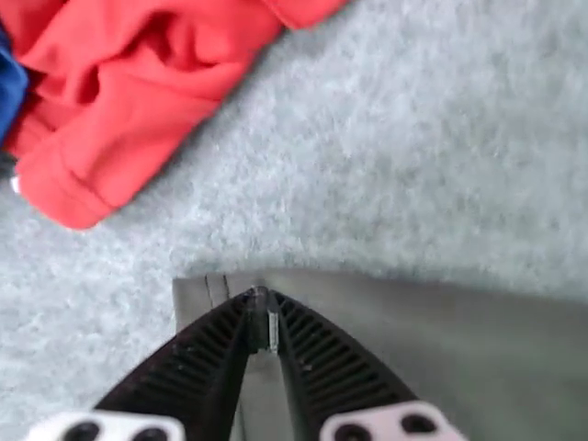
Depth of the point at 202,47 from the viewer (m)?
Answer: It's about 0.117 metres away.
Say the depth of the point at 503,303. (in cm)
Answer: I'd estimate 15.3 centimetres.
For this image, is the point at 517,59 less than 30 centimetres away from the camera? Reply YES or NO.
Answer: YES
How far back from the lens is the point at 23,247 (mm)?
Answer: About 153 millimetres from the camera.
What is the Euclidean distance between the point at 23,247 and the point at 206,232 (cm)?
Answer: 6.7 centimetres or so.
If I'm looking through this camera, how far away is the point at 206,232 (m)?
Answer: 0.151 metres, roughly.
